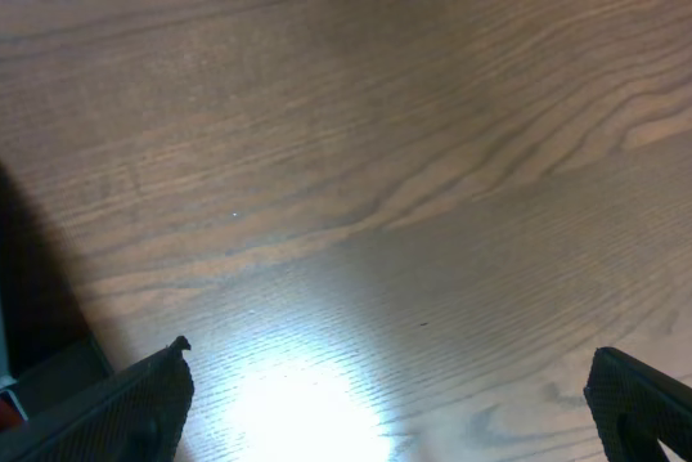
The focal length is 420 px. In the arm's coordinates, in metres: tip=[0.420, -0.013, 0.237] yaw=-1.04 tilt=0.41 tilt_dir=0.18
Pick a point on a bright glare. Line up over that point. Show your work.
Bright glare: pixel (300, 418)
Spot straight below the gripper: (342, 259)
Error right in the image ~ -0.035 m
Error up in the image ~ -0.135 m
Image right, in the arm's axes = (cos(yaw), sin(yaw)) = (cos(-1.04), sin(-1.04)) = (0.506, -0.862)
Image up, in the arm's axes = (-sin(yaw), cos(yaw)) = (0.862, 0.506)
Move = error right * image right + error up * image up = -0.035 * (0.506, -0.862) + (-0.135) * (0.862, 0.506) = (-0.134, -0.038) m
Target = tip + move = (0.420, -0.013) + (-0.134, -0.038) = (0.286, -0.051) m
Distance to move = sqrt((-0.134)**2 + (-0.038)**2) = 0.139 m
Lined up already (within 0.02 m)? 0.139 >= 0.02, so no
